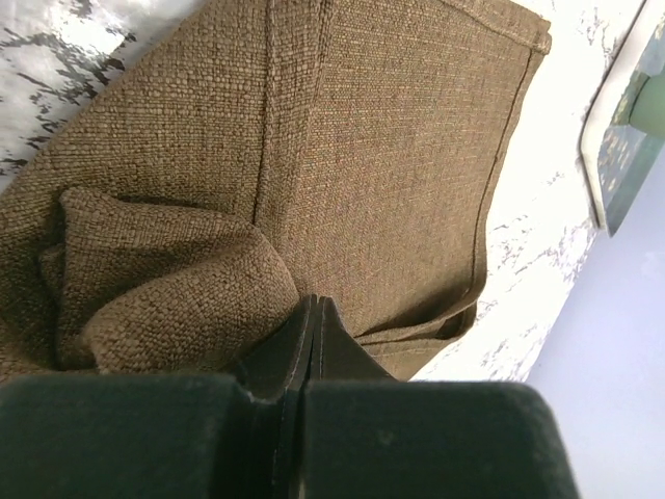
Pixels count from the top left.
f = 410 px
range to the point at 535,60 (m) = 0.218
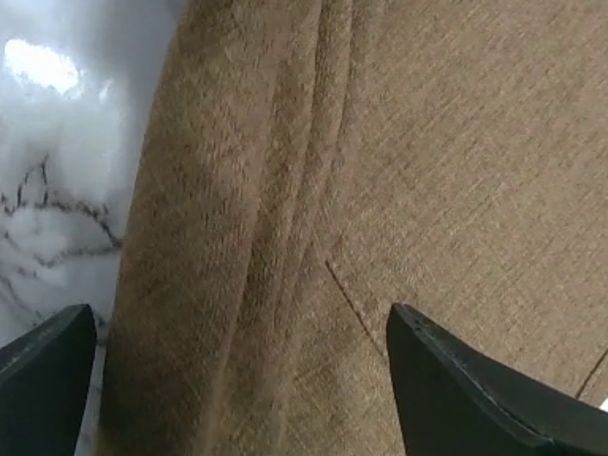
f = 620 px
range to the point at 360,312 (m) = 0.188
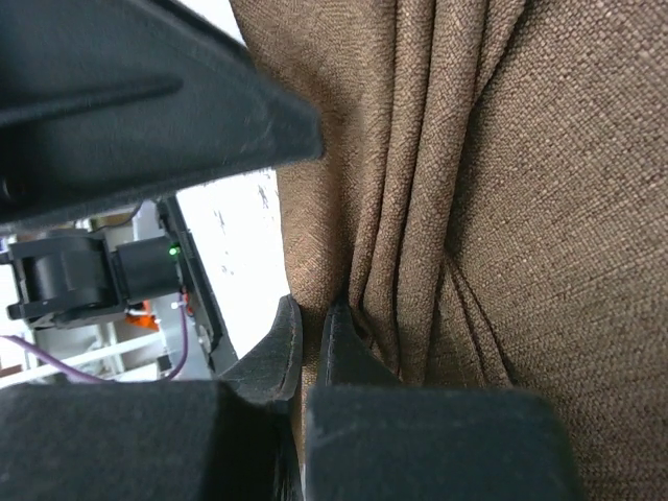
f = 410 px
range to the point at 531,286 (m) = 0.091
